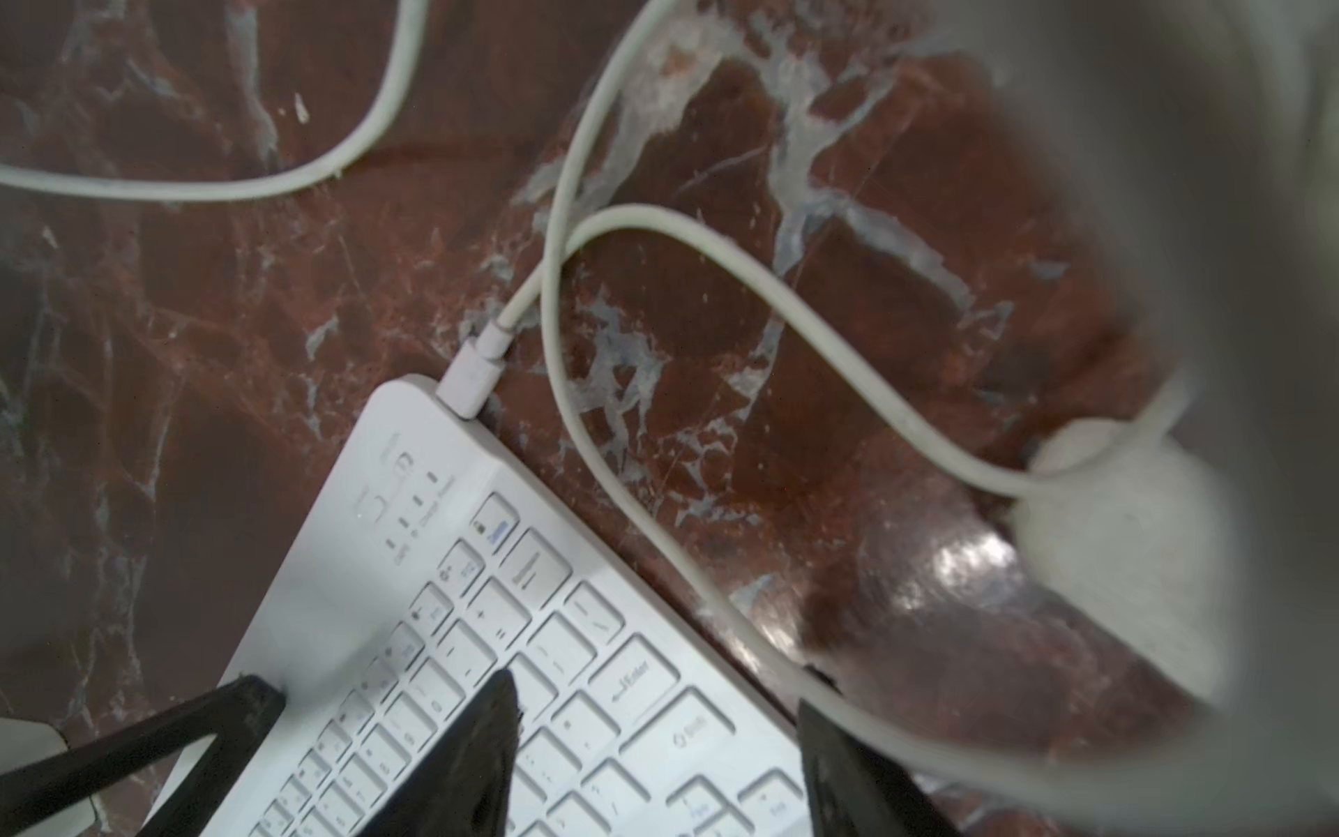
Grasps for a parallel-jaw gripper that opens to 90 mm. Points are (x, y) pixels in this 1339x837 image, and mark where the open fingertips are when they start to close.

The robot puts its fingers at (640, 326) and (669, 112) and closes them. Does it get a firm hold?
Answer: Yes

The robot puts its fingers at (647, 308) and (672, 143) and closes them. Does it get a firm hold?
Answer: Yes

